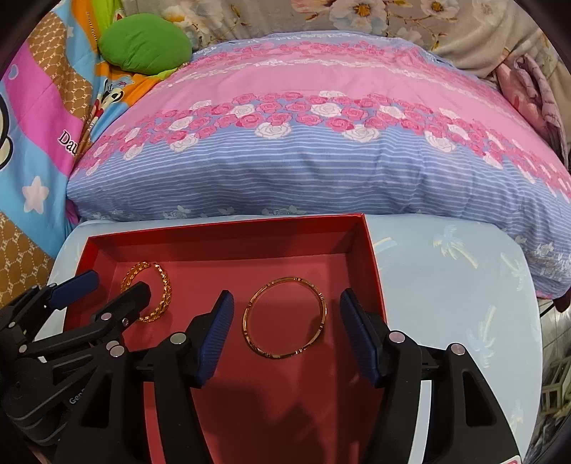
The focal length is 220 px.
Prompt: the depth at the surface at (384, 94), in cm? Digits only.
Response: 25.7

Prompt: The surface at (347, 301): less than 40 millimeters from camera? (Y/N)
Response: N

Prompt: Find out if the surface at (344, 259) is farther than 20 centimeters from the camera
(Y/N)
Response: N

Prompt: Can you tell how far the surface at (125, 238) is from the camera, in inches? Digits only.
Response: 5.9

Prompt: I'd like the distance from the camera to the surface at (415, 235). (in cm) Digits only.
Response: 17.1

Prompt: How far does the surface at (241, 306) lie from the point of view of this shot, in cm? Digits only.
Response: 15.5

